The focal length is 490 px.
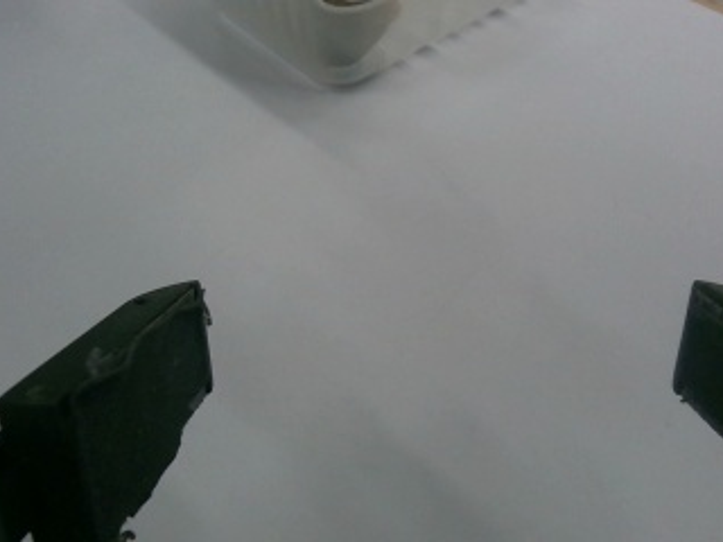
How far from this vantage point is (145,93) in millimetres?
269

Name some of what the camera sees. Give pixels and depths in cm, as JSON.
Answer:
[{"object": "tub", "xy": [344, 39], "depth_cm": 24.2}]

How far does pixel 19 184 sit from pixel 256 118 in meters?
0.111

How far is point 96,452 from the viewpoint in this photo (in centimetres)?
6.3

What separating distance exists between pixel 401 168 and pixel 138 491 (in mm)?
198

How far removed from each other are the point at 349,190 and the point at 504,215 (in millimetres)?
75

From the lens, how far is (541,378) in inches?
7.21

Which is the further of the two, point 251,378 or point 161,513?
point 251,378

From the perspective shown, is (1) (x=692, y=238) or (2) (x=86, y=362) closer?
(2) (x=86, y=362)

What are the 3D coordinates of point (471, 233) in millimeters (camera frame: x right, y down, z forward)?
(50, -17, 221)

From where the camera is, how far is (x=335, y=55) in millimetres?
250

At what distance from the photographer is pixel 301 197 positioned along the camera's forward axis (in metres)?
0.231

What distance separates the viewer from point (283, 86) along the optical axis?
27.6cm

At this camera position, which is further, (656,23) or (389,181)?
(656,23)

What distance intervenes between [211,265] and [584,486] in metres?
0.164

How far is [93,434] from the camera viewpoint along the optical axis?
6.3cm

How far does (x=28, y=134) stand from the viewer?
249 millimetres

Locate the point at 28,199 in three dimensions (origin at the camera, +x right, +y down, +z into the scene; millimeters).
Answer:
(-146, -31, 226)
